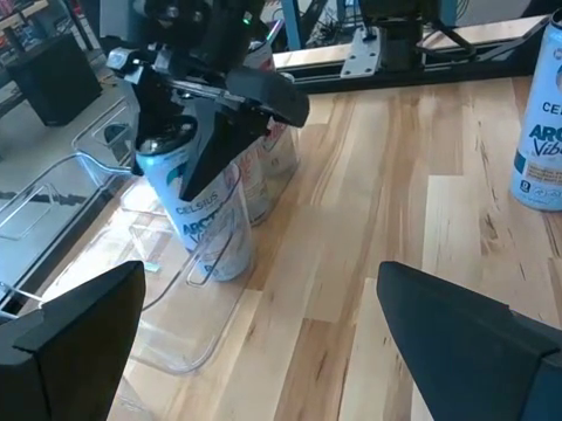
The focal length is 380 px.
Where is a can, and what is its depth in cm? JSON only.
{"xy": [218, 202], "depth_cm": 31.2}
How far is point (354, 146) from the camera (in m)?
0.478
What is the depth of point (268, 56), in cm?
38.8
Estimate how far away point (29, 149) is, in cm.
317.8
